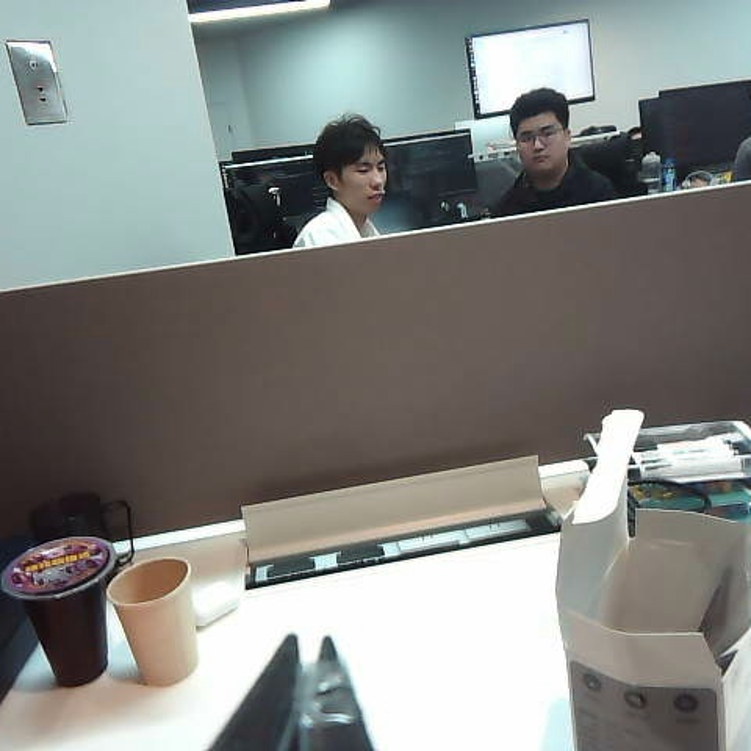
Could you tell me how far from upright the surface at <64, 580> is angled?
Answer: about 78 degrees
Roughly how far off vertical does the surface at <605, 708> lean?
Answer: about 2 degrees
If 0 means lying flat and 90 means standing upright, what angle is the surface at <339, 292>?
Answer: about 88 degrees
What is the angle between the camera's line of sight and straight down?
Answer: about 74 degrees
